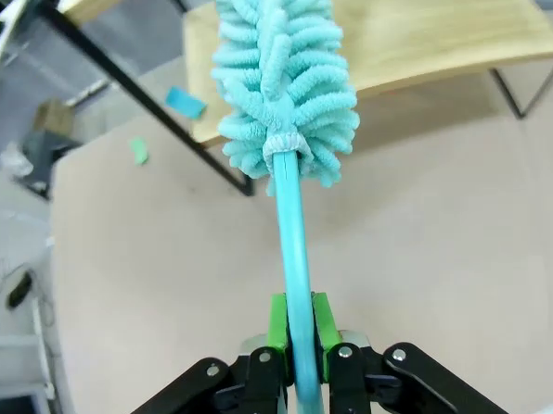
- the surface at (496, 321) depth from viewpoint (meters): 0.33
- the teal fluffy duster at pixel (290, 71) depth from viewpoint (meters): 0.13
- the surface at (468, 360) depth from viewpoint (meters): 0.33
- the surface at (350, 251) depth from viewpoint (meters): 0.40
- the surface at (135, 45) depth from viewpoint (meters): 1.95
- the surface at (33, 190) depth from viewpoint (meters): 1.59
